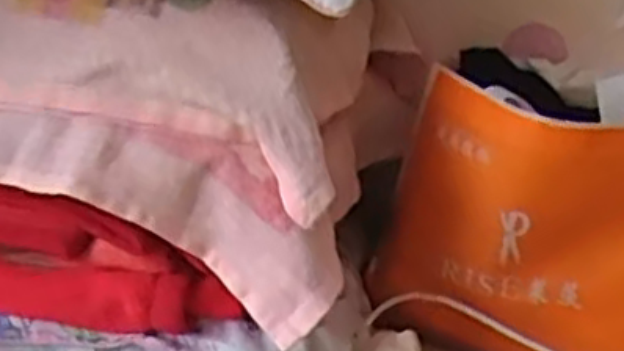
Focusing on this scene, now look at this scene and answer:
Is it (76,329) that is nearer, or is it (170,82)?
(170,82)

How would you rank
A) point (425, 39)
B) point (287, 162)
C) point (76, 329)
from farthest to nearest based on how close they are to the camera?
point (425, 39), point (76, 329), point (287, 162)

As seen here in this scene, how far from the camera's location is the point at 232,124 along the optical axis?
0.730 m

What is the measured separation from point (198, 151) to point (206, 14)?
0.099m

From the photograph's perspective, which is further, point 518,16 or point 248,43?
point 518,16

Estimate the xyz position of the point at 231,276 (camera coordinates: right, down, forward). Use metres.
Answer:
(-0.058, 0.073, 0.736)

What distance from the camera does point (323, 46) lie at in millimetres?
806

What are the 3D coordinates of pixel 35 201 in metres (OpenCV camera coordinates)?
(-0.207, 0.019, 0.767)

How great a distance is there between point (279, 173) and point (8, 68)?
21.7cm

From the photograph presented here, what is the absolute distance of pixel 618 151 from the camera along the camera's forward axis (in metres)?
0.768

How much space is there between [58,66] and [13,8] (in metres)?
0.055

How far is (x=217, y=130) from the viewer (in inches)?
28.62

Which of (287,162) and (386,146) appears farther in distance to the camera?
(386,146)

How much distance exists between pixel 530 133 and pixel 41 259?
0.387 m

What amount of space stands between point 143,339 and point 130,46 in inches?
8.91

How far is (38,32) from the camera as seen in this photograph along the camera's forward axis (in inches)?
29.58

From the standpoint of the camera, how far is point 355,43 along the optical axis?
2.806ft

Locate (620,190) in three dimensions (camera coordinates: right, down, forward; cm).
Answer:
(24.0, 1.2, 78.1)

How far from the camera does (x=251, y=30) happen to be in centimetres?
72.8

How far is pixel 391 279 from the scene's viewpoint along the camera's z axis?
853 millimetres

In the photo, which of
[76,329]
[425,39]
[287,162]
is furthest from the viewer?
[425,39]

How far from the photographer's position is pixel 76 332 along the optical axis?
2.624ft
